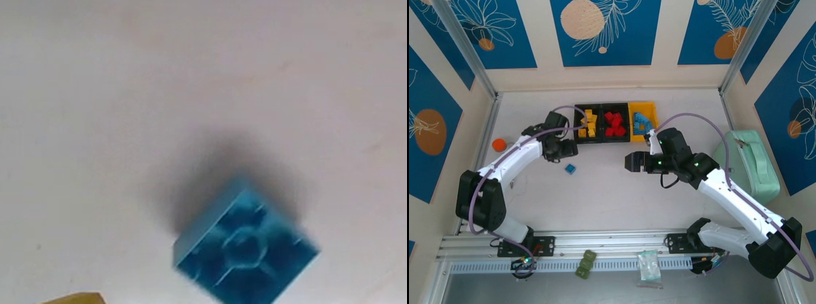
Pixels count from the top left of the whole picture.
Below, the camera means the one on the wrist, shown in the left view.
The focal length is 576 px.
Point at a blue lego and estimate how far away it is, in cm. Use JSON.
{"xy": [245, 251], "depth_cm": 17.9}
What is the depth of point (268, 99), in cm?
19.0
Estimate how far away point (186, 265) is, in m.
0.171
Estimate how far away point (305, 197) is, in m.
0.197
